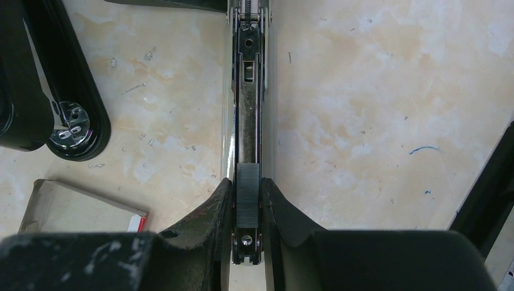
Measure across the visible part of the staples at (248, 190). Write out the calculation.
Actual span: about 3.3 cm
Edges: (248, 163), (248, 227)
Apparent span = 227 - 163 = 64 px
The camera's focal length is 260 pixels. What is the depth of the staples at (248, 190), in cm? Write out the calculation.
Depth = focal length * actual span / apparent span = 260 * 3.3 / 64 = 13.4 cm
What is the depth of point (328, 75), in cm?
16.7
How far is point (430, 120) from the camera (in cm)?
16.6
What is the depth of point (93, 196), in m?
0.167
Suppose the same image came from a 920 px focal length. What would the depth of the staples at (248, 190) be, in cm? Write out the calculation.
Depth = focal length * actual span / apparent span = 920 * 3.3 / 64 = 47.4 cm
